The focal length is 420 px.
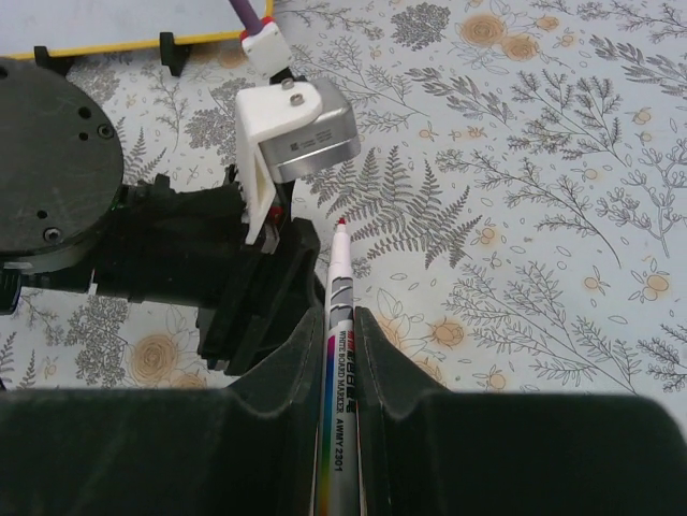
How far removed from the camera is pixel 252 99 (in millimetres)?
179

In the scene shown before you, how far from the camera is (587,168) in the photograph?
1.071 ft

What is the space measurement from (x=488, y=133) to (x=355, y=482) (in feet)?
1.060

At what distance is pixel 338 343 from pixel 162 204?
0.400 feet

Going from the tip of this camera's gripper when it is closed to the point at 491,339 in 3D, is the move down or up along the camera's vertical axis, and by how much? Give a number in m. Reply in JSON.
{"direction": "down", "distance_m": 0.034}

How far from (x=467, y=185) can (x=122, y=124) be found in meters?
0.348

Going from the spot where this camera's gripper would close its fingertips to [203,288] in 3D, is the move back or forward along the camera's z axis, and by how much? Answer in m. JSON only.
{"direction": "forward", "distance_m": 0.057}

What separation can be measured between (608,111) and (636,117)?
21mm

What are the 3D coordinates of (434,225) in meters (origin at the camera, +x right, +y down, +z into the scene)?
(0.071, -0.029, 0.331)

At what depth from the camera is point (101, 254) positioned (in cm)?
18.5

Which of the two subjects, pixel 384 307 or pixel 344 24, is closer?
pixel 384 307

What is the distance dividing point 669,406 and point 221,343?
0.901 ft

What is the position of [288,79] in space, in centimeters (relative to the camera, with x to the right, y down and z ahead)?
(-2.4, -8.0, 18.3)

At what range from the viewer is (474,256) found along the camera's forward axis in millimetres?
317

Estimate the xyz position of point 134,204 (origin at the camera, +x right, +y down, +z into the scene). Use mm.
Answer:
(-96, -27, 192)

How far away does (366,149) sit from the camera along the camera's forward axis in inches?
14.43

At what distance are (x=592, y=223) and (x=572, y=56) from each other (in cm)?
16.2

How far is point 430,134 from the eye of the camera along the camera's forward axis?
1.187 feet

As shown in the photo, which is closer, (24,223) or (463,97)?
(24,223)

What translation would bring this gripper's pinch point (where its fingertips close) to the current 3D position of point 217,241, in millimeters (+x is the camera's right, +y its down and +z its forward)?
(-60, -29, 54)

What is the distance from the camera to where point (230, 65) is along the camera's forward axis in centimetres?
43.4

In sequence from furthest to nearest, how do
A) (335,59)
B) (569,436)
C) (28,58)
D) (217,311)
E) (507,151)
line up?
(28,58) → (335,59) → (507,151) → (217,311) → (569,436)

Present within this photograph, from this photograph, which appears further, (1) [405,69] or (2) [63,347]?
(1) [405,69]

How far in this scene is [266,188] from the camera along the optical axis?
0.185 meters

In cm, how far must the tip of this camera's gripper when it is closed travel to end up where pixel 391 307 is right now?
16.8

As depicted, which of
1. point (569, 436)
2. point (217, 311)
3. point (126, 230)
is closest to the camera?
point (569, 436)

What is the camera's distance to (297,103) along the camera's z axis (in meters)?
0.173
